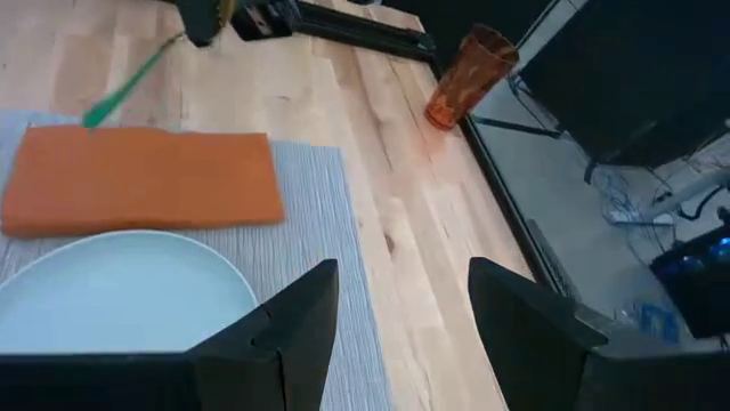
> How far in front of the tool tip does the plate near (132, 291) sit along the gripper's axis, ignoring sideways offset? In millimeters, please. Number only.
173
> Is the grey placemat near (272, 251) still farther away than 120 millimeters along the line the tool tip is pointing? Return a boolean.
True
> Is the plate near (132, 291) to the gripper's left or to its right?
left
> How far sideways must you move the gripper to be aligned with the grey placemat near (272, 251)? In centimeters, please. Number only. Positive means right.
-11.2
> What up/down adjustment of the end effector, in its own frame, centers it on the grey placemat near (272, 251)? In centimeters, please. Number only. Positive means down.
12.6
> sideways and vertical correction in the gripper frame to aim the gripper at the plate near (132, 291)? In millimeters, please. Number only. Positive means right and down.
-213, 123
